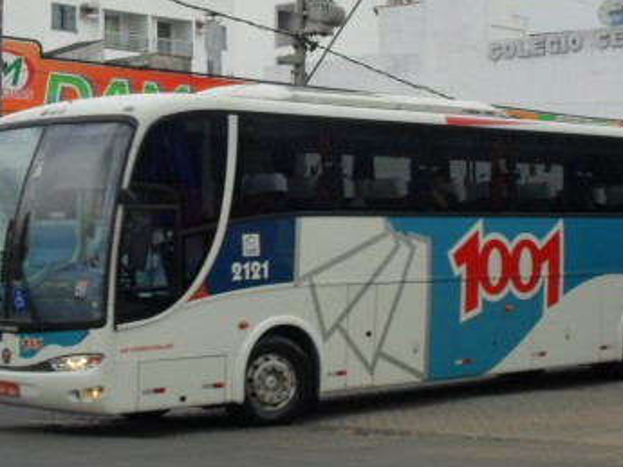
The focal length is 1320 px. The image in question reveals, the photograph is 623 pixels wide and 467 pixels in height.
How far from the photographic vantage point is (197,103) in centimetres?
1380

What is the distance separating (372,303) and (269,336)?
1.65m

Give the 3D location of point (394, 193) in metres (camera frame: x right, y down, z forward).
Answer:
(0.99, -0.48, 15.84)

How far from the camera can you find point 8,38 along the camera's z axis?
93.9 ft

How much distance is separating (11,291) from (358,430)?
411 cm

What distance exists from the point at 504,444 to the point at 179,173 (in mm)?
4299

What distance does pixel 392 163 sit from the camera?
51.8ft

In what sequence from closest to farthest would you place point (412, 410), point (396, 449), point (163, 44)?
point (396, 449) → point (412, 410) → point (163, 44)

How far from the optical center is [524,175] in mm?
17491

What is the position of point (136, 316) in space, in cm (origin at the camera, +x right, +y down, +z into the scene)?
(-176, 83, 1325)

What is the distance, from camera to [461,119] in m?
16.6

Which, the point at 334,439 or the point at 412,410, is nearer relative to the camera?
the point at 334,439

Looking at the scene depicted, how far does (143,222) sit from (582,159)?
7.49 meters

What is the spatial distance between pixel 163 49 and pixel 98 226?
171 ft

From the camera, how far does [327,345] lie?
15.1 meters

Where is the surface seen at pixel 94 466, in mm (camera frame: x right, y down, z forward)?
(-1900, 2041, 11603)

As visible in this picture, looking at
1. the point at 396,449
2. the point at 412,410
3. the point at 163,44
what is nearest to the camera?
the point at 396,449

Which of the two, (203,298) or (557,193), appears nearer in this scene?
(203,298)

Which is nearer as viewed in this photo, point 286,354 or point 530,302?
point 286,354

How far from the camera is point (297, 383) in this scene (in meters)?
14.8

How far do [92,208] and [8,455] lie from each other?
2558 mm

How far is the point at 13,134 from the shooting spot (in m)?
14.2

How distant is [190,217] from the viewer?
13692 mm
